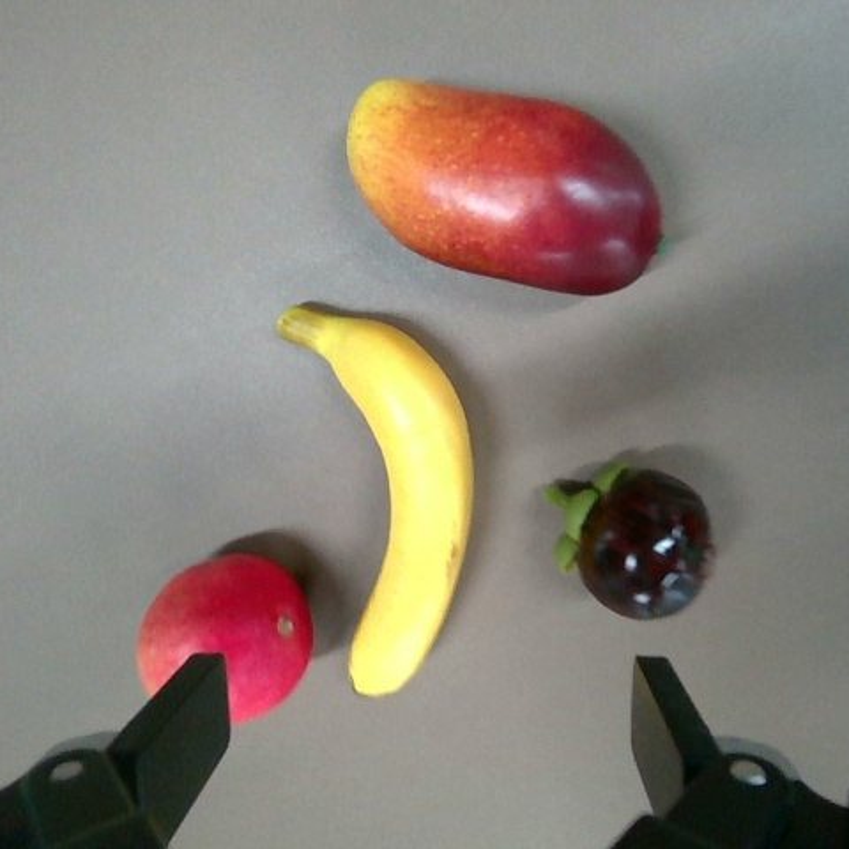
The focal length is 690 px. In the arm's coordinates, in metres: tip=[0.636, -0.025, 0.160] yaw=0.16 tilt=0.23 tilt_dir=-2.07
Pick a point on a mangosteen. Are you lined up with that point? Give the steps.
Mangosteen: at (642, 542)
Where the gripper would land: (499, 472)
Gap right in the picture ≈ 0.061 m
Gap up in the picture ≈ -0.010 m
Picture right, in the arm's axes = (cos(yaw), sin(yaw)) = (cos(0.16), sin(0.16)) = (0.987, 0.159)
Picture up, in the arm's axes = (-sin(yaw), cos(yaw)) = (-0.159, 0.987)
Move = gap right × picture right + gap up × picture up = 0.061 × (0.987, 0.159) + (-0.010) × (-0.159, 0.987) = (0.062, 0.000) m
New position = tip + move = (0.636, -0.025) + (0.062, 0.000) = (0.698, -0.025) m
Distance to move = √(0.062² + 0.000²) = 0.062 m
Lined up (within 0.02 m)? 0.062 ≥ 0.02, so no
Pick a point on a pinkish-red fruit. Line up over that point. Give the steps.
Pinkish-red fruit: at (225, 634)
Where the gripper would land: (499, 472)
Gap right in the picture ≈ -0.112 m
Gap up in the picture ≈ -0.056 m
Picture right, in the arm's axes = (cos(yaw), sin(yaw)) = (cos(0.16), sin(0.16)) = (0.987, 0.159)
Picture up, in the arm's axes = (-sin(yaw), cos(yaw)) = (-0.159, 0.987)
Move = gap right × picture right + gap up × picture up = -0.112 × (0.987, 0.159) + (-0.056) × (-0.159, 0.987) = (-0.102, -0.073) m
New position = tip + move = (0.636, -0.025) + (-0.102, -0.073) = (0.534, -0.098) m
Distance to move = √((-0.102)² + (-0.073)²) = 0.125 m
Already lined up (within 0.02 m)? 0.125 ≥ 0.02, so no
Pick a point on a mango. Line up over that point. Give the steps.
Mango: at (503, 184)
Where the gripper would land: (499, 472)
Gap right in the picture ≈ 0.008 m
Gap up in the picture ≈ 0.122 m
Picture right, in the arm's axes = (cos(yaw), sin(yaw)) = (cos(0.16), sin(0.16)) = (0.987, 0.159)
Picture up, in the arm's axes = (-sin(yaw), cos(yaw)) = (-0.159, 0.987)
Move = gap right × picture right + gap up × picture up = 0.008 × (0.987, 0.159) + 0.122 × (-0.159, 0.987) = (-0.012, 0.122) m
New position = tip + move = (0.636, -0.025) + (-0.012, 0.122) = (0.624, 0.097) m
Distance to move = √((-0.012)² + 0.122²) = 0.123 m
Already lined up (within 0.02 m)? 0.123 ≥ 0.02, so no
